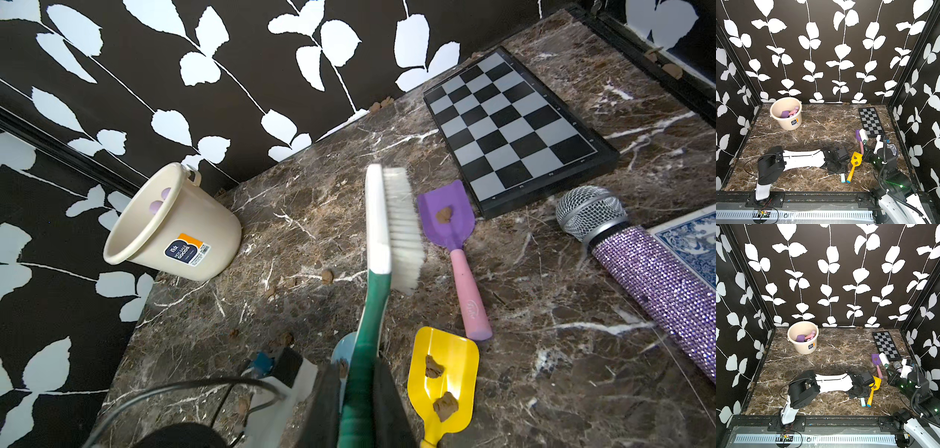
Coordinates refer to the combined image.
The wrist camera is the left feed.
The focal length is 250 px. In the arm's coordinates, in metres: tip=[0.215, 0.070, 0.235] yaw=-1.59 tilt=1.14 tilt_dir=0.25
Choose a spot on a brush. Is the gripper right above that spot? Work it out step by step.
Brush: pixel (378, 233)
Going straight down, the gripper lands at: (356, 373)
Error right in the picture ~ 0.010 m
Error up in the picture ~ 0.060 m
Picture right, in the arm's axes = (cos(yaw), sin(yaw)) = (cos(-1.59), sin(-1.59)) = (-0.019, -1.000)
Picture up, in the arm's axes = (-sin(yaw), cos(yaw)) = (1.000, -0.019)
Move = error right * picture right + error up * picture up = 0.010 * (-0.019, -1.000) + 0.060 * (1.000, -0.019) = (0.060, -0.011) m
Goal = tip + move = (0.215, 0.070) + (0.060, -0.011) = (0.275, 0.059) m
Distance to move = sqrt(0.060**2 + (-0.011)**2) = 0.061 m
Lined up (within 0.02 m)? 0.061 >= 0.02, so no
